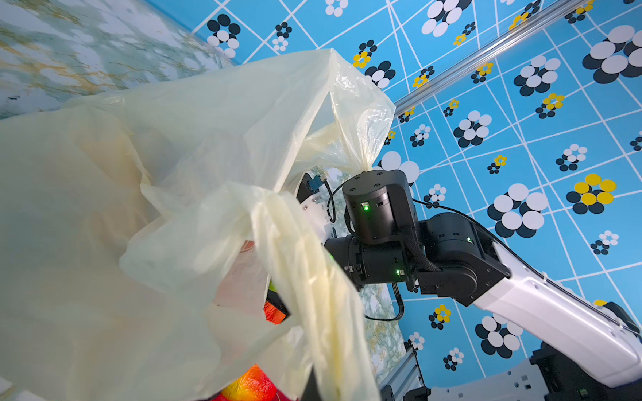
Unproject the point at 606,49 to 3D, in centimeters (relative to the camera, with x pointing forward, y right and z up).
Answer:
(56.2, 75.7, 37.3)

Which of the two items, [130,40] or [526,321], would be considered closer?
[526,321]

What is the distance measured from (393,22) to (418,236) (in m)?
0.57

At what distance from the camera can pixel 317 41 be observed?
0.60 meters

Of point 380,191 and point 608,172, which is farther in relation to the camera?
point 608,172

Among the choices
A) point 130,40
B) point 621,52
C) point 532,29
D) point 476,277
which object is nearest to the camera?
point 476,277

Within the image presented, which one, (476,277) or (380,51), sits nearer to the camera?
(476,277)

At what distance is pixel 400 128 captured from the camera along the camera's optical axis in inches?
35.01

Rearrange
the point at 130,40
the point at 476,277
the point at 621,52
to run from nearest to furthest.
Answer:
1. the point at 476,277
2. the point at 130,40
3. the point at 621,52

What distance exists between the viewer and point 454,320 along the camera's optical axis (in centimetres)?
72.0

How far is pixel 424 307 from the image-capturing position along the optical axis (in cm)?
77.4

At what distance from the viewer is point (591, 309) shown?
0.25 m

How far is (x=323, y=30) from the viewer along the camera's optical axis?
1.885ft

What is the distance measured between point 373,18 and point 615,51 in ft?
2.10

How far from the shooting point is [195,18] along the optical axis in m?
0.50

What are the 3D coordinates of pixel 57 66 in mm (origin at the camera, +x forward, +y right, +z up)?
(302, -307, 148)

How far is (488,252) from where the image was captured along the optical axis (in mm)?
252

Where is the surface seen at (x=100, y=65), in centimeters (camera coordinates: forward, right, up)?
(33.9, -29.2, 16.9)

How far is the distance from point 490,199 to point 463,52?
0.44 meters

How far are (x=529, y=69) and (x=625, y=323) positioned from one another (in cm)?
69.9

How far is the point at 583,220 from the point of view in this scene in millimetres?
568

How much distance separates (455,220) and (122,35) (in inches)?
20.94

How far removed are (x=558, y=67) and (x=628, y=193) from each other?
1.165ft
